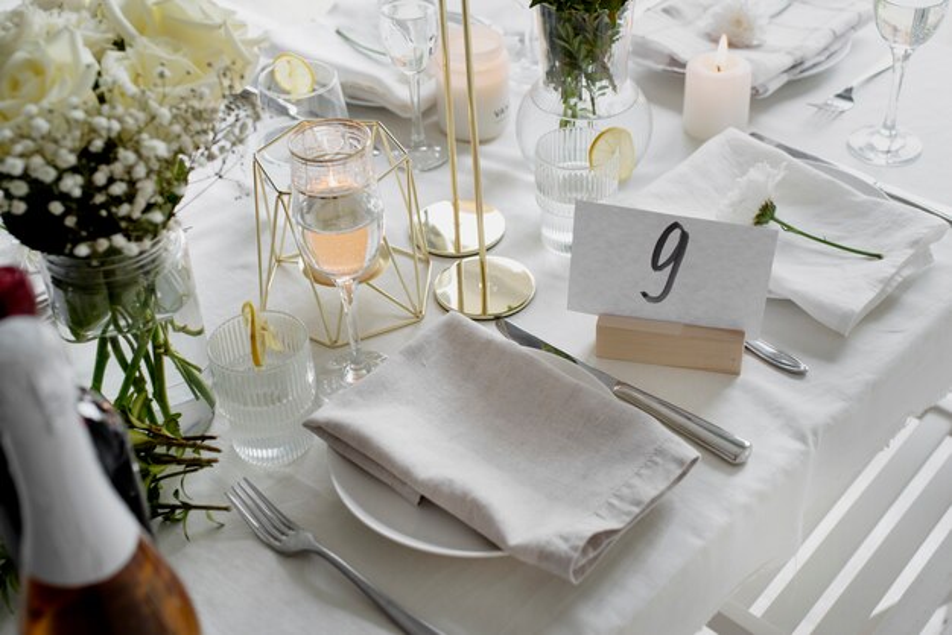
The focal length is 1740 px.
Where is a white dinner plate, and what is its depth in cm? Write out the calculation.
Pixel: (425, 514)
Edges: (370, 526), (601, 386)
Size in pixels = sqrt((601 - 370)**2 + (526 - 386)**2) = 270 px
Real size ~ 16.3 cm
Depth = focal length * real size / size in pixels = 1740 * 16.3 / 270 = 105.0 cm
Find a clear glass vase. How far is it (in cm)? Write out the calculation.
Pixel: (137, 331)
Edges: (95, 259), (195, 433)
Size in pixels = sqrt((195 - 95)**2 + (433 - 259)**2) = 201 px
Real size ~ 12.5 cm
Depth = focal length * real size / size in pixels = 1740 * 12.5 / 201 = 108.2 cm
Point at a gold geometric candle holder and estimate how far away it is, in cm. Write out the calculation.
Pixel: (320, 292)
Edges: (254, 154), (412, 322)
Size in pixels = sqrt((412 - 254)**2 + (322 - 154)**2) = 231 px
Real size ~ 17.0 cm
Depth = focal length * real size / size in pixels = 1740 * 17.0 / 231 = 128.1 cm
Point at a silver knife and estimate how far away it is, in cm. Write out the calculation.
Pixel: (648, 401)
Edges: (496, 322), (748, 456)
Size in pixels = sqrt((748 - 496)**2 + (456 - 322)**2) = 285 px
Real size ~ 18.4 cm
Depth = focal length * real size / size in pixels = 1740 * 18.4 / 285 = 112.3 cm
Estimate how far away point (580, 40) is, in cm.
124.3
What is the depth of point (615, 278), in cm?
116.8
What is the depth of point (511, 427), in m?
1.102
